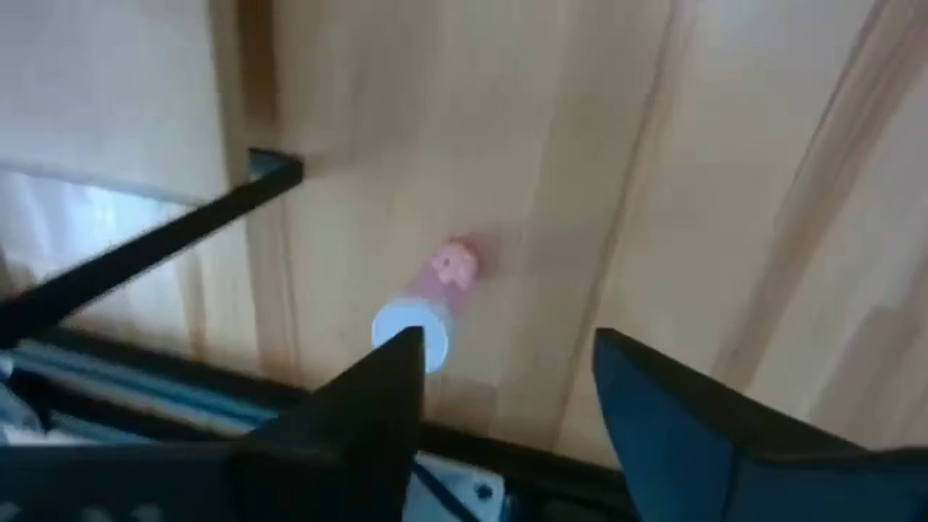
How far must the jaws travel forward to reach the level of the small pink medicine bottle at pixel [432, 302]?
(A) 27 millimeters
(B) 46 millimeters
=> B
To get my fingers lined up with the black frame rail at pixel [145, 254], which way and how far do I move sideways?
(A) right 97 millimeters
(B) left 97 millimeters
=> B
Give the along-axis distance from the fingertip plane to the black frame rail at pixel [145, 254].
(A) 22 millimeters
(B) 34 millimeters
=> A
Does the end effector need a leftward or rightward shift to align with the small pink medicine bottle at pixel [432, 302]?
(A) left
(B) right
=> A
